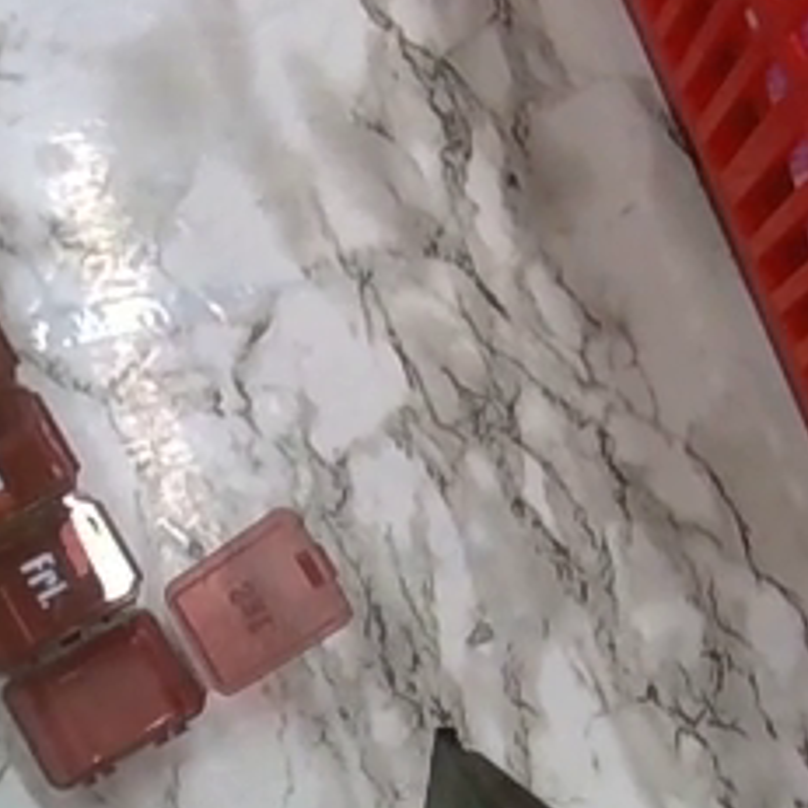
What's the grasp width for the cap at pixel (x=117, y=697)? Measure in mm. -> 25 millimetres
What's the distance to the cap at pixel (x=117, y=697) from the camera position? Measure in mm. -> 295 millimetres
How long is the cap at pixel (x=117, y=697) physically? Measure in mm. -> 37 millimetres
